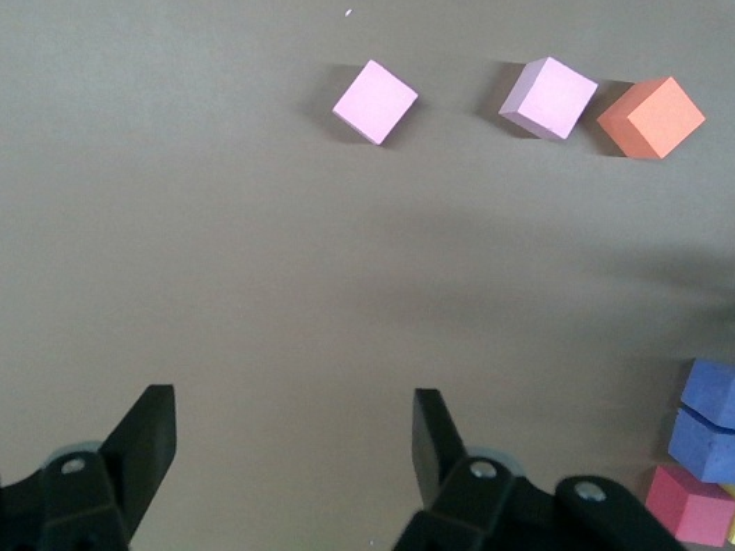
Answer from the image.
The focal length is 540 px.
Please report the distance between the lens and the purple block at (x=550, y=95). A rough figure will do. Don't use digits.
five hundred forty-five millimetres
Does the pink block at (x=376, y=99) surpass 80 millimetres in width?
no
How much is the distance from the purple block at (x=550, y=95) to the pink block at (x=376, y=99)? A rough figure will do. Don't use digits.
one hundred seventy-seven millimetres
